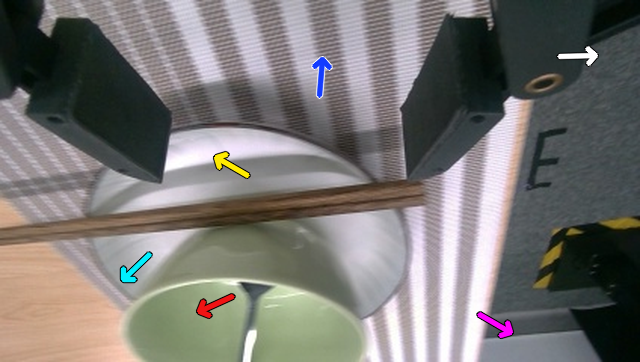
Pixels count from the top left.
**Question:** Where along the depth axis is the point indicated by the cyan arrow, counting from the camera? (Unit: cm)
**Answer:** Close to 20.1 cm.

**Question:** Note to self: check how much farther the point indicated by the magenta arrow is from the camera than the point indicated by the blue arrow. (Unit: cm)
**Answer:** Around 124.9 cm deeper.

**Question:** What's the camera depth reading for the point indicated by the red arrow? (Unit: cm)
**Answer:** Roughly 20.8 cm.

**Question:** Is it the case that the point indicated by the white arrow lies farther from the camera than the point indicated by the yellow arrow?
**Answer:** yes

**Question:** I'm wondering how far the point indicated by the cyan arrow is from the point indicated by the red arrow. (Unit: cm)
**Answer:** They're about 5.1 cm apart.

